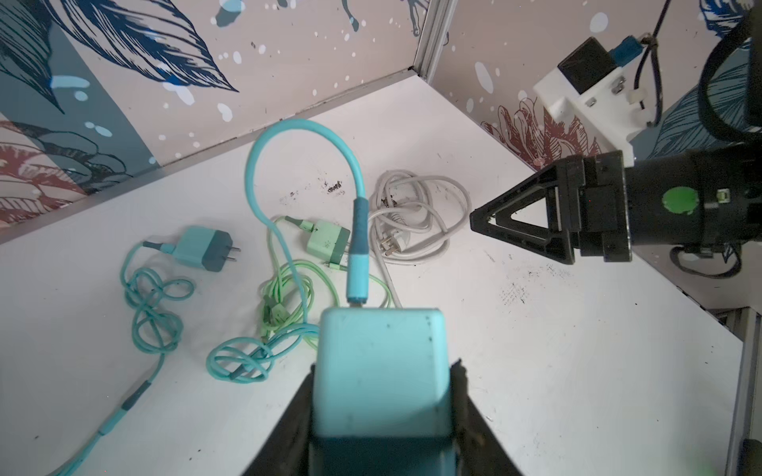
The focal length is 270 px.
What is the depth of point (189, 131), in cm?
39.5
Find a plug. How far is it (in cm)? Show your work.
Pixel: (202, 250)
Edge pixels: (187, 265), (196, 226)
Apparent size = √((196 − 187)² + (265 − 226)²) = 40 px
Physical size ≈ 4.2 cm
Distance = focal length × physical size / apparent size = 270 × 4.2 / 40 = 28.4 cm
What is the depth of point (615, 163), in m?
0.163
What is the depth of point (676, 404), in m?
0.336
